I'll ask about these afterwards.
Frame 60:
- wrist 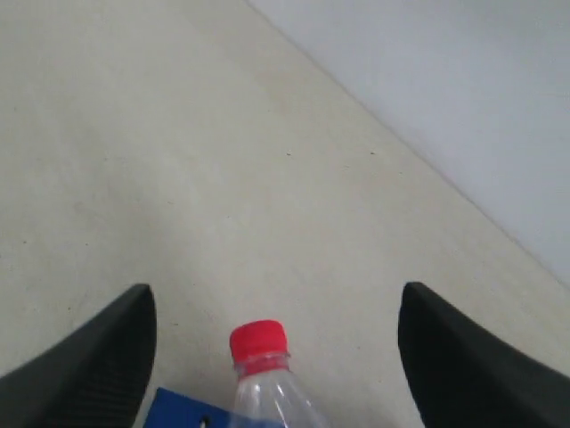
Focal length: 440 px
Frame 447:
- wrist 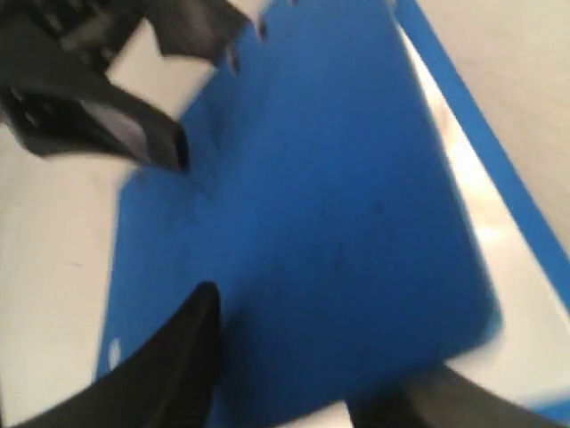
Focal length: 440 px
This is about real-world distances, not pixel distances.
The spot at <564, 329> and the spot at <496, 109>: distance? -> 3.0 inches.
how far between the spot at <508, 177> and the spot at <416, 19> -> 3.2 inches.
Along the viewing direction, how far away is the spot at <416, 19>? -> 7.4 inches.
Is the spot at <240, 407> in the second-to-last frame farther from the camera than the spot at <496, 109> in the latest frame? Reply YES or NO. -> YES.
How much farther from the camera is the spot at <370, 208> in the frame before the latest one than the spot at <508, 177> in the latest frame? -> 11.3 inches.
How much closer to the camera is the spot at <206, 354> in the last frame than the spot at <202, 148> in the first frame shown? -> 13.8 inches.
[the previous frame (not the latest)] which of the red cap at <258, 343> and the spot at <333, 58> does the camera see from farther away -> The spot at <333, 58>.
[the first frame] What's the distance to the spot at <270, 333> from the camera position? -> 9.7 inches.
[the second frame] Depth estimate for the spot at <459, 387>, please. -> 2.7 inches.
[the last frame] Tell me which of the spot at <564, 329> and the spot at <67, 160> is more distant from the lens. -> The spot at <67, 160>.
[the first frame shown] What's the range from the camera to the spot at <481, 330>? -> 3.5 inches.
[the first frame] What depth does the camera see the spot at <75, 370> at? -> 3.0 inches.
